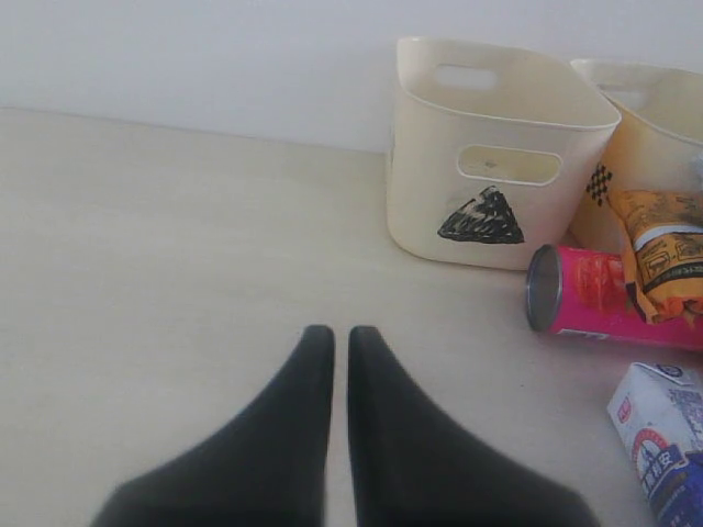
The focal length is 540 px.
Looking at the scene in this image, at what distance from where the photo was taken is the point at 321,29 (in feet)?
2.00

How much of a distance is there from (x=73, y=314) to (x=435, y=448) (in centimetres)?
38.5

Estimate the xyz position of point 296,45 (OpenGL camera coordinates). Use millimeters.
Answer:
(-61, 222, -623)

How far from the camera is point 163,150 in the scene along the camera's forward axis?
0.63 metres

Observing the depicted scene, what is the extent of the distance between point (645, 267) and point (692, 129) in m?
0.34

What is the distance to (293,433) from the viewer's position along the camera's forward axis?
0.07m

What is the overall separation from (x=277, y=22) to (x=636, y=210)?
1.382 feet

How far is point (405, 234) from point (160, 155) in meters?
0.31

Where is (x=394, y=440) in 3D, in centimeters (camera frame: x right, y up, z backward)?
(0.6, -2.6, -6.9)

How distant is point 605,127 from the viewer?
408mm

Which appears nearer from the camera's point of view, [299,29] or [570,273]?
[570,273]

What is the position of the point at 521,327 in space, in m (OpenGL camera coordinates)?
(0.135, -0.070, -0.427)

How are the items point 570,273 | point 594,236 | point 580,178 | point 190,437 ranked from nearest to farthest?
1. point 190,437
2. point 570,273
3. point 580,178
4. point 594,236

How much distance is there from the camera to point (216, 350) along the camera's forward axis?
37.3cm

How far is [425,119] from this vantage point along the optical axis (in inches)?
16.38

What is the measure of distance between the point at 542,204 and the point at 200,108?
43.3 cm

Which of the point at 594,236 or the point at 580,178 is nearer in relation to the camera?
the point at 580,178

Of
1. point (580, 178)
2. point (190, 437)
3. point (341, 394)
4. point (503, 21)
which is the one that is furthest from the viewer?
point (503, 21)

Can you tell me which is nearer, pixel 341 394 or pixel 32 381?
pixel 341 394

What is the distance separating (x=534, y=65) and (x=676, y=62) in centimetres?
16.5

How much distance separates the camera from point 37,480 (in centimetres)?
28.4

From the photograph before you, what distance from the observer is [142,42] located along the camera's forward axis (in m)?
0.63

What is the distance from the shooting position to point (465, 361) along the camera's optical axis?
388 millimetres
